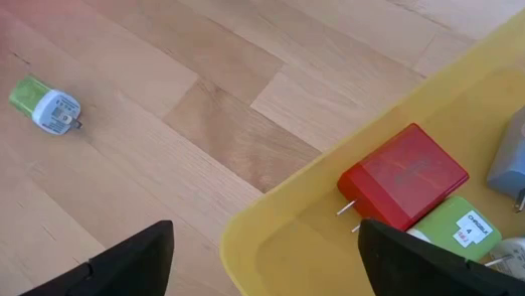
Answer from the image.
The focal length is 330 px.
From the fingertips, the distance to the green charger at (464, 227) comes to 121 mm.
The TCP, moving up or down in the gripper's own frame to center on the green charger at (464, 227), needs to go 26 mm down.
